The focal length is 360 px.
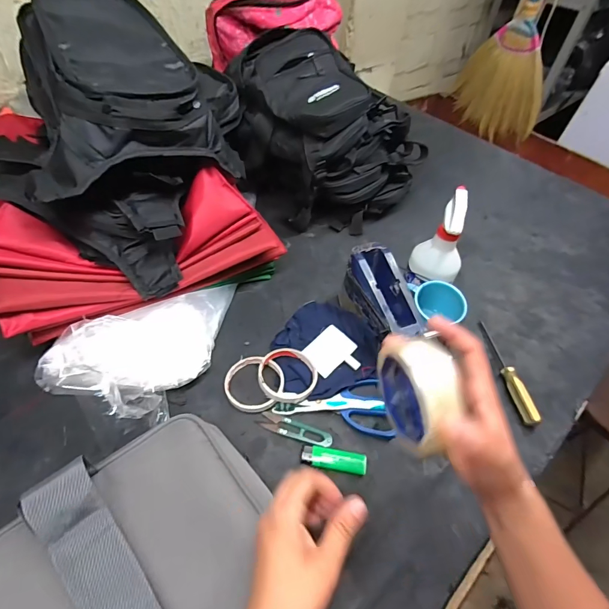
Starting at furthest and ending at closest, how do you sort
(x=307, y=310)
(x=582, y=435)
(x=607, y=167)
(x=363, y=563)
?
(x=607, y=167)
(x=582, y=435)
(x=307, y=310)
(x=363, y=563)

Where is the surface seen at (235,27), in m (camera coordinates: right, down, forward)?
(-0.153, -0.609, 0.795)

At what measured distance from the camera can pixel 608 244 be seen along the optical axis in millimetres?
749

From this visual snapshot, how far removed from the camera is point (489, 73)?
1.514 m

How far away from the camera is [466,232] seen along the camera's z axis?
2.439 ft

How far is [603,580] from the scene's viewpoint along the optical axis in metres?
1.061

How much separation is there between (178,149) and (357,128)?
0.329m

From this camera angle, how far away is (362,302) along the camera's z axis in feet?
1.765

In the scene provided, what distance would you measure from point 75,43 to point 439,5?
1.622m

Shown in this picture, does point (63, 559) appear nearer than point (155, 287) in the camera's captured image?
Yes

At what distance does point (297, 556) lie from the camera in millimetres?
264

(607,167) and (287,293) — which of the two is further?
(607,167)

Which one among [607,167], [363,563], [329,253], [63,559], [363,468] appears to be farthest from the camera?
[607,167]

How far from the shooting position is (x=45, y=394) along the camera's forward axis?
18.97 inches

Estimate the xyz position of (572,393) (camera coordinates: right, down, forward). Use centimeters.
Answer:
(39.4, 13.1, 53.0)

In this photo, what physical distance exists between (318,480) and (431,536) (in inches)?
7.98

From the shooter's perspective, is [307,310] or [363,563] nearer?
[363,563]

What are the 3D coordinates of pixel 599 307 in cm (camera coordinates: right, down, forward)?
(52.7, 0.6, 64.6)

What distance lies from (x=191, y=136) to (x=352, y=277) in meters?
0.297

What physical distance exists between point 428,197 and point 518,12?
3.625ft

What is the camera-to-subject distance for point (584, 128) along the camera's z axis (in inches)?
53.92

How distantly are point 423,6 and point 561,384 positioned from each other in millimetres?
1609

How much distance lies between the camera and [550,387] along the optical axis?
53.6 centimetres
